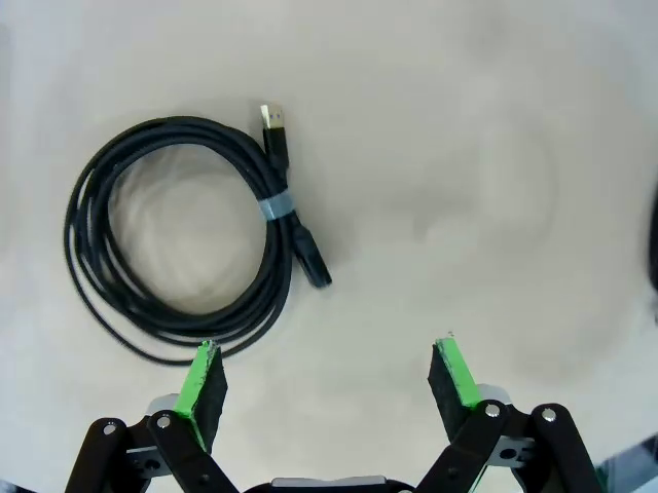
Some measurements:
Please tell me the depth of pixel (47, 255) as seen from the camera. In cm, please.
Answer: 20.1 cm
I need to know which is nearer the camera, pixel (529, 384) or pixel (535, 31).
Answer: pixel (535, 31)
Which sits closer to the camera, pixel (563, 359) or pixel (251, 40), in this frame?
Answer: pixel (251, 40)
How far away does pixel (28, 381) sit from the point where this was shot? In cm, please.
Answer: 22.8 cm
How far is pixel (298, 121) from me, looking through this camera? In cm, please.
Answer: 19.0 cm
